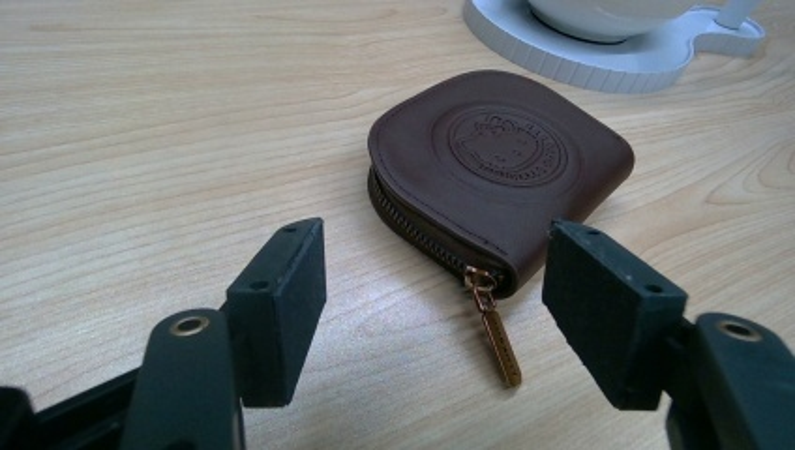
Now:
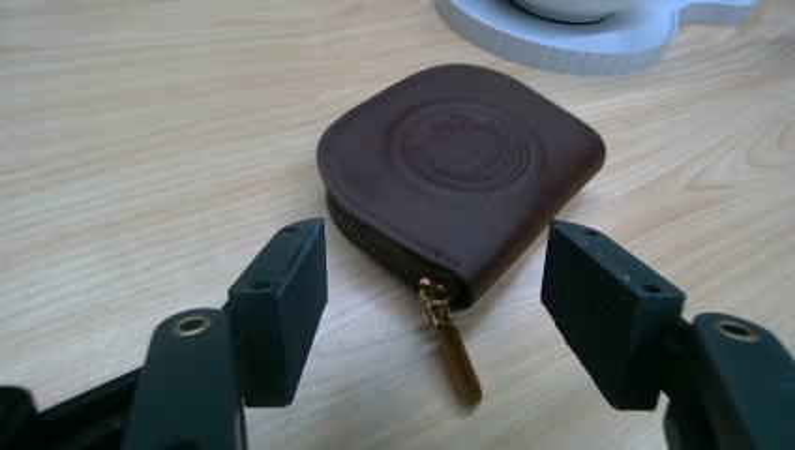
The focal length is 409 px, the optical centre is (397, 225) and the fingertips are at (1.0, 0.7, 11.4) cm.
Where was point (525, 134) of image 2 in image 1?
[562, 138]
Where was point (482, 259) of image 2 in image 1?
[527, 250]
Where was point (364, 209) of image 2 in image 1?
[415, 197]
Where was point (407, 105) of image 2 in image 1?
[451, 105]
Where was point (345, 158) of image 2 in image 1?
[395, 149]
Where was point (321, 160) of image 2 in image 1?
[372, 149]
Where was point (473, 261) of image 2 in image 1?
[518, 251]
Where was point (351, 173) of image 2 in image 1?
[401, 163]
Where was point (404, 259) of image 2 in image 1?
[451, 247]
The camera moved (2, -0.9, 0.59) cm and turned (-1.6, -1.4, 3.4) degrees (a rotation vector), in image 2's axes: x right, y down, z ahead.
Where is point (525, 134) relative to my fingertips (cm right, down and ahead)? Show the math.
Same point in image 1: (562, 138)
Lens distortion: small
Without the rotation = (562, 138) rotated by (1.6, 1.4, -3.4) degrees = (569, 115)
Parallax in x = 569 - 525 = 44 px
Pixels from centre = 569 - 397 = 172 px
Depth = (focal length × move right - pixels from centre × move ahead) / parallax = (409 × 2 - 172 × 0.59) / 44 = (818 - 101.48) / 44 = 716.52 / 44 = 16.3 cm
Right of the camera = (x - centre x) × depth / focal length = (525 - 397) × 16.3 / 409 = 5.1 cm
Down from the camera = (y - centre y) × depth / focal length = (134 - 225) × 16.3 / 409 = -3.6 cm
Offset = (right, down, depth) - fingertips = (5.1, -3.6, 16.3) - (1.0, 0.7, 11.4) = (4.1, -4.3, 4.9) cm
Between the fingers? no
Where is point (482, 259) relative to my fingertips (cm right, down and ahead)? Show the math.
Same point in image 1: (527, 250)
Lens distortion: small
Without the rotation = (527, 250) rotated by (1.6, 1.4, -3.4) degrees = (539, 231)
Parallax in x = 539 - 482 = 57 px
Pixels from centre = 539 - 397 = 142 px
Depth = (focal length × move right - pixels from centre × move ahead) / parallax = (409 × 2 - 142 × 0.59) / 57 = (818 - 83.78) / 57 = 734.22 / 57 = 12.9 cm
Right of the camera = (x - centre x) × depth / focal length = (482 - 397) × 12.9 / 409 = 2.7 cm
Down from the camera = (y - centre y) × depth / focal length = (259 - 225) × 12.9 / 409 = 1.1 cm
Offset = (right, down, depth) - fingertips = (2.7, 1.1, 12.9) - (1.0, 0.7, 11.4) = (1.7, 0.4, 1.5) cm
Between the fingers? maybe
